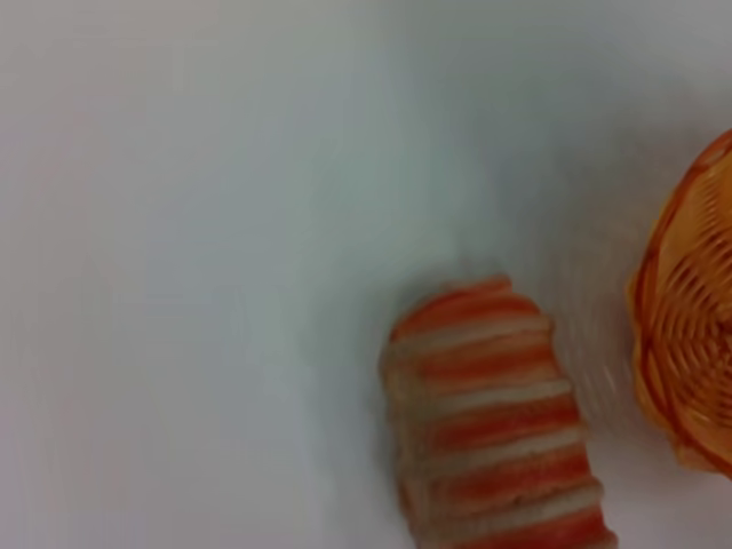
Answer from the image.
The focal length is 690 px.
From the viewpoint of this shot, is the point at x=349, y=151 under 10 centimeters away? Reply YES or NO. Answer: NO.
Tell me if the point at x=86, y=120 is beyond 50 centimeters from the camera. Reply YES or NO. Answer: NO.
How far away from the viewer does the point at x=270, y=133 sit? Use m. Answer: 0.251 meters.
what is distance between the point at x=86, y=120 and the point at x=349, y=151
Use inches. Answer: I'd say 3.6 inches.
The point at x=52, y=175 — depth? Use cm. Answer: That's 22.9 centimeters.
